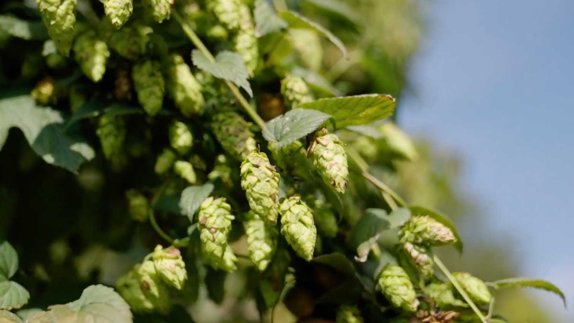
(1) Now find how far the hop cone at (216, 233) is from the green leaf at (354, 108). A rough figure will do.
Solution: 4 inches
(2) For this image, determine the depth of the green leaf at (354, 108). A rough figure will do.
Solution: 18 inches
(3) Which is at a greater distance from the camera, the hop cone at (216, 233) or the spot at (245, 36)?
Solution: the spot at (245, 36)
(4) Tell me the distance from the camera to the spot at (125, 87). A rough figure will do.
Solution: 19 inches
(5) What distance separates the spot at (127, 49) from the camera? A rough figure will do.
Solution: 19 inches
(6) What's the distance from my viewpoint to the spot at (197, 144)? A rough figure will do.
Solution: 20 inches
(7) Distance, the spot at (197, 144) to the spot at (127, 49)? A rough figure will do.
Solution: 3 inches
